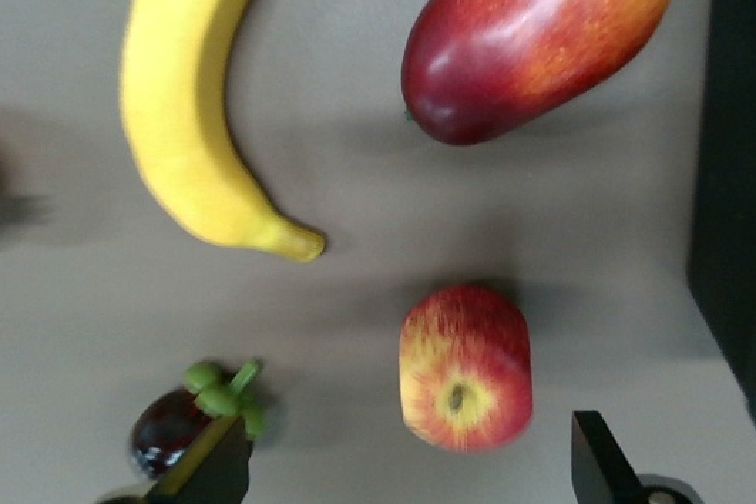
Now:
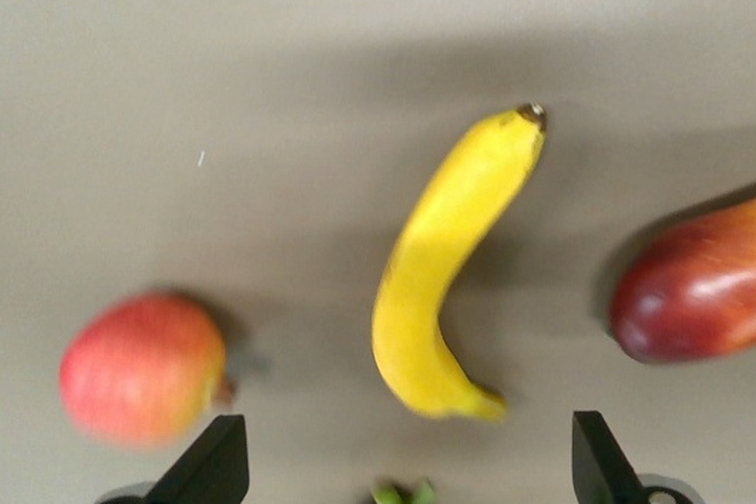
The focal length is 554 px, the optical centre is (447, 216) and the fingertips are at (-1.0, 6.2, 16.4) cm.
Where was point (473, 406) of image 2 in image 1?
[278, 241]
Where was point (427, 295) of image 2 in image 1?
[178, 55]
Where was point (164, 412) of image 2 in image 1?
out of view
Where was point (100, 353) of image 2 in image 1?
out of view
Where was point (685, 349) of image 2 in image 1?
[488, 113]
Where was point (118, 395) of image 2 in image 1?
out of view
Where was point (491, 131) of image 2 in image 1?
out of view
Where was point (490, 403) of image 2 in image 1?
[302, 241]
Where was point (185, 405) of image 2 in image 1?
out of view
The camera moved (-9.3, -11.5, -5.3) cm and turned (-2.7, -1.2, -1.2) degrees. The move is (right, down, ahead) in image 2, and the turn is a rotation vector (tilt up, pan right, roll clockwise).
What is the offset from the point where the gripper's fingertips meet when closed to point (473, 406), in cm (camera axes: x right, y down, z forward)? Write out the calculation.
Same point in image 1: (278, 241)
Lens distortion: small
Corrected for the turn = (278, 241) rotated by (2.7, 1.2, 1.2) degrees = (291, 211)
Parallax in y = 211 - 406 = -195 px
Pixels from centre = 211 - 216 = -5 px
Depth = (focal length * move down - pixels from centre * move ahead) / parallax = (554 * (-11.5) - (-5) * (-5.3)) / (-195) = (-6371 - 26.5) / (-195) = -6397.5 / (-195) = 32.8 cm
Right of the camera = (x - centre x) * depth / focal length = (473 - 447) * 32.8 / 554 = 1.5 cm
Down from the camera = (y - centre y) * depth / focal length = (406 - 216) * 32.8 / 554 = 11.2 cm
Offset = (right, down, depth) - fingertips = (1.5, 11.2, 32.8) - (-1.0, 6.2, 16.4) = (2.5, 5.0, 16.4) cm
Between the fingers? no
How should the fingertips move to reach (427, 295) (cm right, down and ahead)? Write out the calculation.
Same point in image 1: (178, 55)
Lens distortion: small
Corrected for the turn = (178, 55) rotated by (2.7, 1.2, 1.2) degrees = (192, 22)
Parallax in y = 22 - 295 = -273 px
Pixels from centre = 22 - 216 = -194 px
Depth = (focal length * move down - pixels from centre * move ahead) / parallax = (554 * (-11.5) - (-194) * (-5.3)) / (-273) = (-6371 - 1028.2) / (-273) = -7399.2 / (-273) = 27.1 cm
Right of the camera = (x - centre x) * depth / focal length = (427 - 447) * 27.1 / 554 = -1.0 cm
Down from the camera = (y - centre y) * depth / focal length = (295 - 216) * 27.1 / 554 = 3.9 cm
Offset = (right, down, depth) - fingertips = (-1.0, 3.9, 27.1) - (-1.0, 6.2, 16.4) = (0.0, -2.3, 10.7) cm
Between the fingers? no
